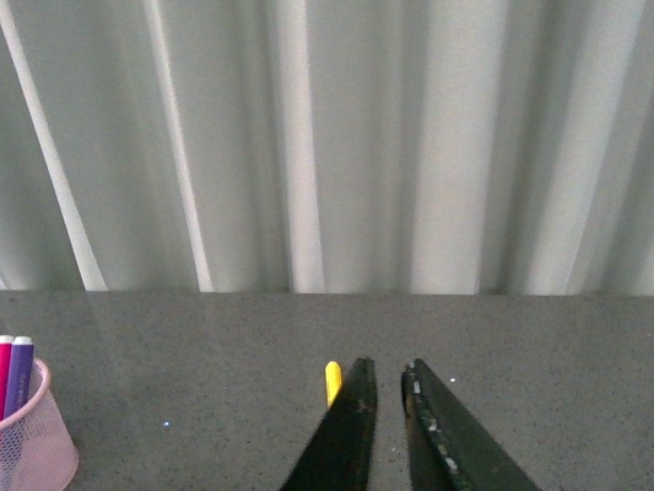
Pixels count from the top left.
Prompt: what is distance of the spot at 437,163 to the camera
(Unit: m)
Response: 0.571 meters

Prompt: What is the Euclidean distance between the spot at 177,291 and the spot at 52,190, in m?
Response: 0.220 meters

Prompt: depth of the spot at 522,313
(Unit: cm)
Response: 60.4 centimeters

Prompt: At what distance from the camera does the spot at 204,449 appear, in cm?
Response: 43.2 centimeters

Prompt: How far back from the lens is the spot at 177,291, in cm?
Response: 73.9 centimeters

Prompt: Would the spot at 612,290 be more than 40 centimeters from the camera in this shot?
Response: yes

